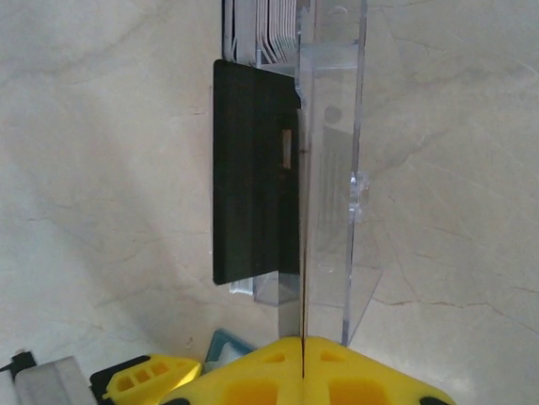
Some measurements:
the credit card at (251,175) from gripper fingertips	3 in
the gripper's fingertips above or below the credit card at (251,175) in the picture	below
